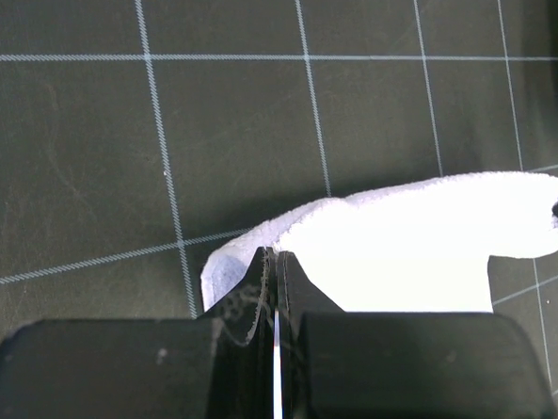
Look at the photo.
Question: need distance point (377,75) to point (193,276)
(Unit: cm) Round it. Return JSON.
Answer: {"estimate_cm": 20}

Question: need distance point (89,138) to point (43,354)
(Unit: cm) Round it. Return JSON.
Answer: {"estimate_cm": 19}

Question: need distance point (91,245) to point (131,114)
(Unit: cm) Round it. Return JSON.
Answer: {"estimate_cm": 7}

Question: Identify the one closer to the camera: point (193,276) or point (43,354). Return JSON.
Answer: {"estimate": "point (43,354)"}

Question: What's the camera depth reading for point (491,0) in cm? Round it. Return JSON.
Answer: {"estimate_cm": 33}

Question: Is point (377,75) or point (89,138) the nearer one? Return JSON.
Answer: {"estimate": "point (89,138)"}

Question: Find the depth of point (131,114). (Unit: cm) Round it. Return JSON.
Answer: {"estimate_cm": 21}

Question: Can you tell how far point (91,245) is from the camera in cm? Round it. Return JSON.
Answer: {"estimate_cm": 20}

